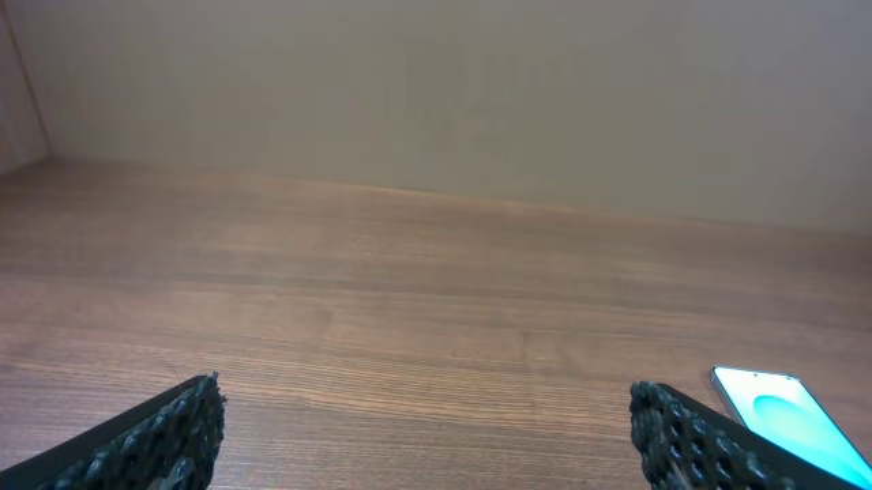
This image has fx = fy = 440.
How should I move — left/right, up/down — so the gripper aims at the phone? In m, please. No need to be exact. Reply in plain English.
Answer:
Slide 0.25 meters to the right and 0.18 meters down.
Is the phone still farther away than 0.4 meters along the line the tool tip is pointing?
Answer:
No
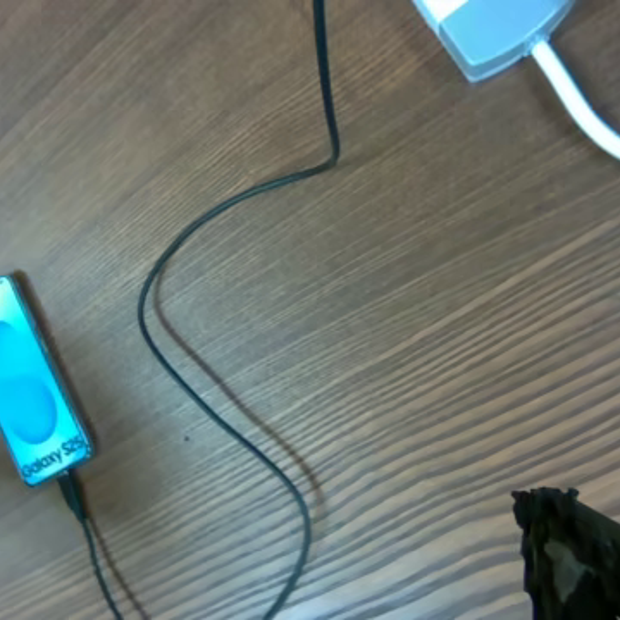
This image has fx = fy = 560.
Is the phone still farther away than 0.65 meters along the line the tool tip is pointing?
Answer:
No
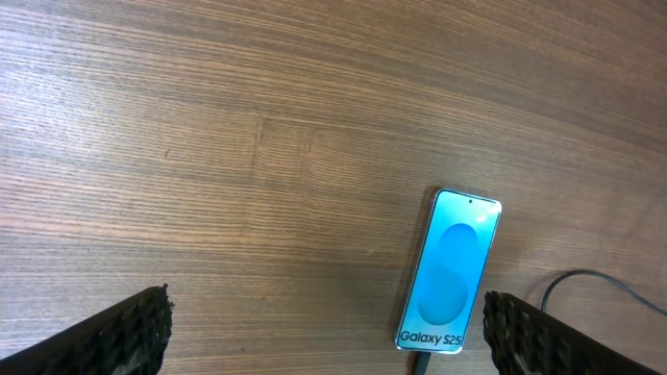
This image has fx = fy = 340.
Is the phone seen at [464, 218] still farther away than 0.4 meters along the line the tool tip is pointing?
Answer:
No
